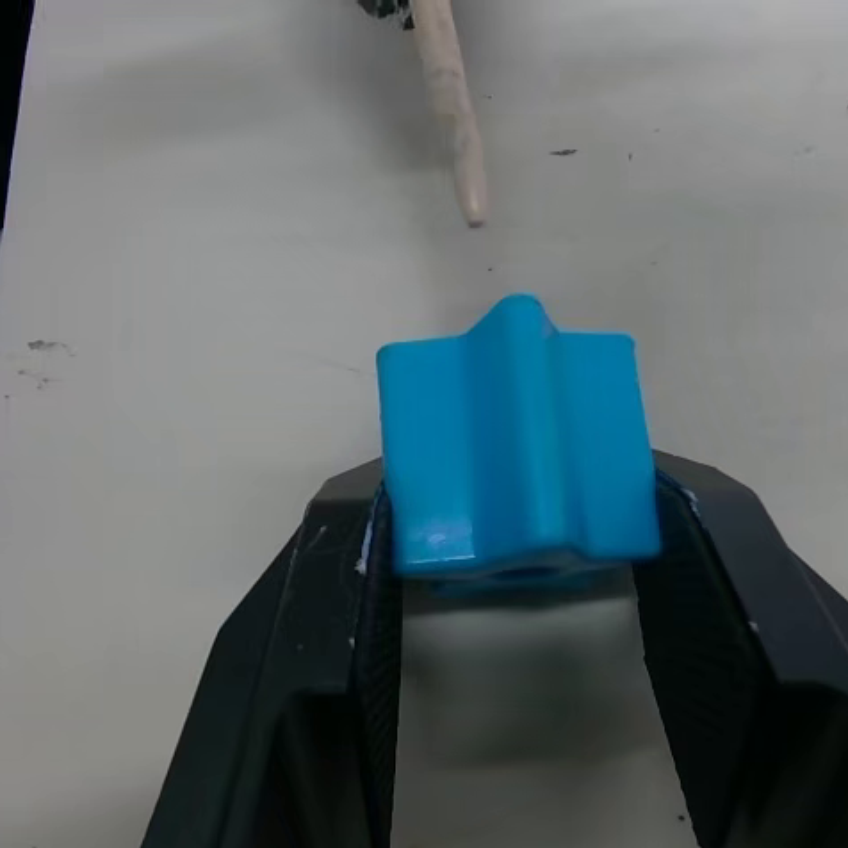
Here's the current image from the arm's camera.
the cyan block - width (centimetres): 3.1
